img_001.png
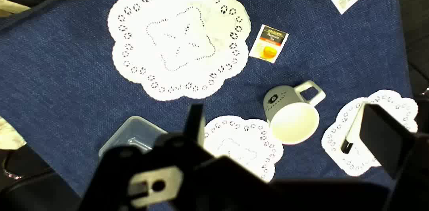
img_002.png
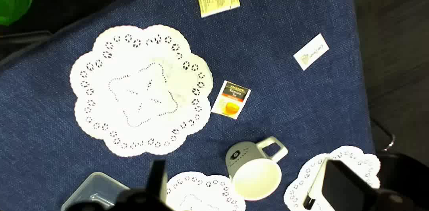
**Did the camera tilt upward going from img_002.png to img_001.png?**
No

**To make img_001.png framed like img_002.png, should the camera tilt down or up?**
Up

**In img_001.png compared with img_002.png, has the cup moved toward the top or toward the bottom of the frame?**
Toward the top

